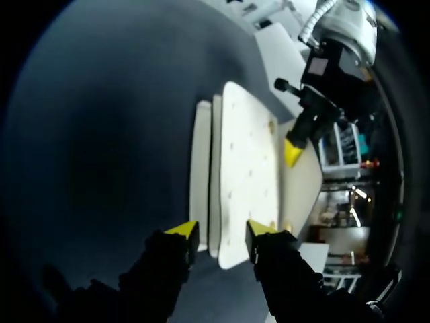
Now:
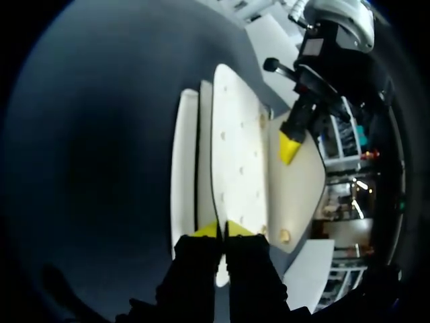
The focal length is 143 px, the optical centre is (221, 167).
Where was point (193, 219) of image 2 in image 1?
[203, 213]
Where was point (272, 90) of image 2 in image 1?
[277, 98]
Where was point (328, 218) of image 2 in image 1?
[325, 224]
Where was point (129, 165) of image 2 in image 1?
[151, 165]
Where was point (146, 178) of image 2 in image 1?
[165, 177]
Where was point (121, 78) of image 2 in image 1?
[143, 85]
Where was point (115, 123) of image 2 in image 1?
[139, 127]
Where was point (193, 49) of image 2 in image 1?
[206, 58]
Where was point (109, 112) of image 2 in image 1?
[134, 116]
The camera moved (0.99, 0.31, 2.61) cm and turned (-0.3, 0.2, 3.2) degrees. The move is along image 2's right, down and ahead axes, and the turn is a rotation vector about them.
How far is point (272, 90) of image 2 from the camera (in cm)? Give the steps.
Match in image 1: (277, 98)
Lens distortion: too large to triangulate
Estimated depth ≈ 39.5 cm
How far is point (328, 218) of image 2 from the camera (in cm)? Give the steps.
Match in image 1: (325, 224)
Lens distortion: too large to triangulate
Estimated depth ≈ 308.0 cm
